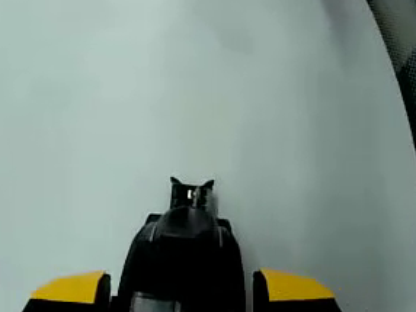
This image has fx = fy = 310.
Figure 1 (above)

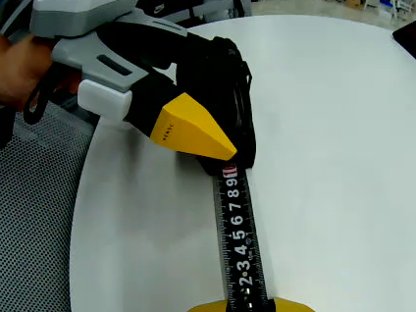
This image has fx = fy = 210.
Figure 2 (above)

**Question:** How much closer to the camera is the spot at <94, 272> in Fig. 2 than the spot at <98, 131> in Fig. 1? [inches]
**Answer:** 2.2 inches

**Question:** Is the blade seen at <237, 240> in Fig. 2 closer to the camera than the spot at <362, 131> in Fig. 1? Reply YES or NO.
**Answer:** YES

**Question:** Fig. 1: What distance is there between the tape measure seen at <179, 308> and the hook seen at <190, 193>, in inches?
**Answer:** approximately 4.2 inches

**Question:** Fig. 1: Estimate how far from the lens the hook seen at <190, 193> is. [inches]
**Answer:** approximately 7.2 inches

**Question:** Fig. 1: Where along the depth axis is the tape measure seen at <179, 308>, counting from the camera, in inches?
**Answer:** approximately 3.2 inches

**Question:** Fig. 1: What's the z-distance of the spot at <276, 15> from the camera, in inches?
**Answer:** approximately 10.1 inches

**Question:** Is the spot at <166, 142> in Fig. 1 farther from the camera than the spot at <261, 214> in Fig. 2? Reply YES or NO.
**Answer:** YES

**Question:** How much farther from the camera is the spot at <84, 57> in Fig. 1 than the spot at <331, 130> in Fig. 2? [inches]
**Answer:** 2.4 inches

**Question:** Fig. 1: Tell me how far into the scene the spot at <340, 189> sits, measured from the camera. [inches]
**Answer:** approximately 7.9 inches

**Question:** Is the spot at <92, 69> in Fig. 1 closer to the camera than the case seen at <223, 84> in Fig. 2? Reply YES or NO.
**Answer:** NO

